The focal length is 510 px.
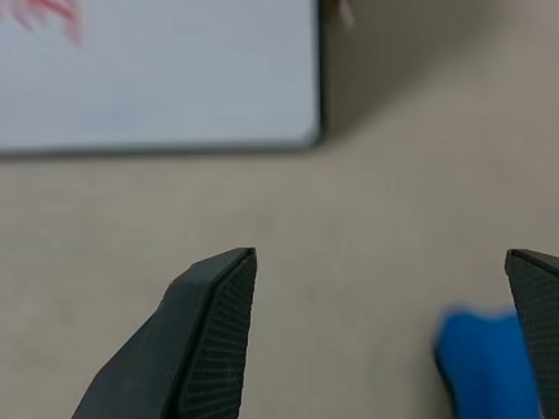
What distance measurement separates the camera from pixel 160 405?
5.9 cm

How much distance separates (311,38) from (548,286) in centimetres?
15.3

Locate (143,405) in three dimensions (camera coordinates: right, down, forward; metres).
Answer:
(-0.015, 0.022, 0.059)

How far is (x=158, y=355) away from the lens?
6.5 centimetres

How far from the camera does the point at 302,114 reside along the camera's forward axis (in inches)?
8.91

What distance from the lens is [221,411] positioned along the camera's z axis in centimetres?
7.5

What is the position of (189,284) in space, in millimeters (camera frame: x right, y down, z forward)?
(-13, 11, 78)

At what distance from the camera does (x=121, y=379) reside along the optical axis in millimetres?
64

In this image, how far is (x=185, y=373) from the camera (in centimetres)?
6.3

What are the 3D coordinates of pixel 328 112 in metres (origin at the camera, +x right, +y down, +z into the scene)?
(0.024, -0.047, 0.248)

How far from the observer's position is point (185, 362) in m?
0.064

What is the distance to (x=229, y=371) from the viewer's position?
3.13 inches

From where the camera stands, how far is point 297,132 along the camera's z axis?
0.232 meters
